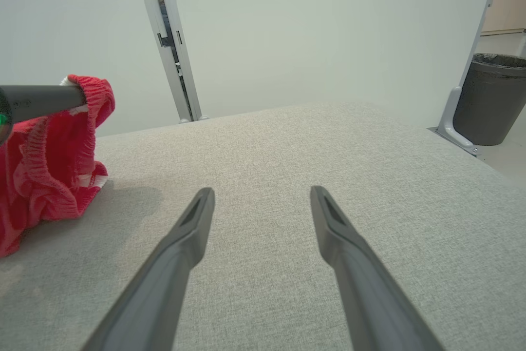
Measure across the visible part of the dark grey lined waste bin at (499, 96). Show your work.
Physical size ≈ 34.4 cm
Endpoints: (482, 145), (514, 56)
Size in the image = √((514 - 482)² + (145 - 56)²) = 95 px
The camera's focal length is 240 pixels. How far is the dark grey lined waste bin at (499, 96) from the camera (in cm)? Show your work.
Depth = focal length × physical size / size in the image = 240 × 34.4 / 95 = 86.9 cm
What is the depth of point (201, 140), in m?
0.390
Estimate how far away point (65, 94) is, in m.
0.182
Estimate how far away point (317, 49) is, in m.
0.772
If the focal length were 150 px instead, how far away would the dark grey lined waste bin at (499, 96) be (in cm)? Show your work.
Depth = focal length × physical size / size in the image = 150 × 34.4 / 95 = 54.3 cm
